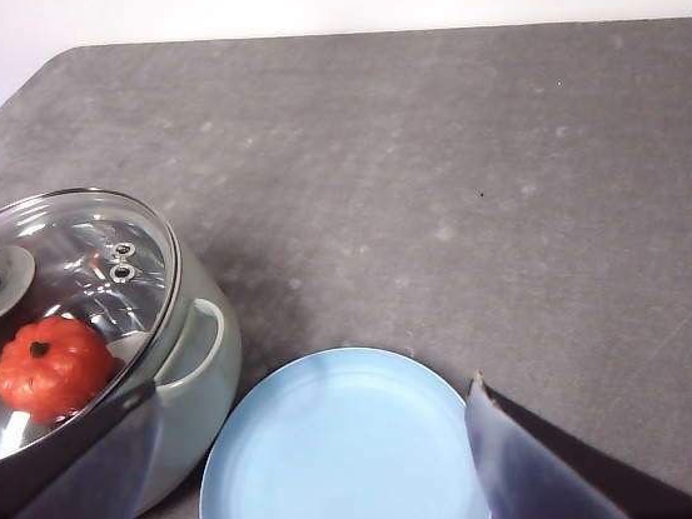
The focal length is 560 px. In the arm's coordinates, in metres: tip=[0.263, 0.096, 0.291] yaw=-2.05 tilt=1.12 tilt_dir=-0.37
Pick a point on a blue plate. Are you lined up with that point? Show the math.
Blue plate: at (344, 468)
Where the gripper would land, going straight down: below the picture
Offset right in the picture ≈ -0.034 m
Offset up in the picture ≈ 0.105 m
Picture right, in the arm's axes = (cos(yaw), sin(yaw)) = (cos(-2.05), sin(-2.05)) = (-0.461, -0.887)
Picture up, in the arm's axes = (-sin(yaw), cos(yaw)) = (0.887, -0.461)
Move = offset right × picture right + offset up × picture up = -0.034 × (-0.461, -0.887) + 0.105 × (0.887, -0.461) = (0.109, -0.018) m
New position = tip + move = (0.263, 0.096) + (0.109, -0.018) = (0.372, 0.078) m
Length of the move = √(0.109² + (-0.018)²) = 0.110 m
Lined up (within 0.02 m)? 0.110 ≥ 0.02, so no
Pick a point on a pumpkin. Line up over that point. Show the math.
Pumpkin: at (55, 367)
Where the gripper would land, going straight down: below the picture
Offset right in the picture ≈ -0.224 m
Offset up in the picture ≈ 0.156 m
Picture right, in the arm's axes = (cos(yaw), sin(yaw)) = (cos(-2.05), sin(-2.05)) = (-0.461, -0.887)
Picture up, in the arm's axes = (-sin(yaw), cos(yaw)) = (0.887, -0.461)
Move = offset right × picture right + offset up × picture up = -0.224 × (-0.461, -0.887) + 0.156 × (0.887, -0.461) = (0.242, 0.127) m
New position = tip + move = (0.263, 0.096) + (0.242, 0.127) = (0.505, 0.223) m
Length of the move = √(0.242² + 0.127²) = 0.273 m
Already lined up (within 0.02 m)? 0.273 ≥ 0.02, so no
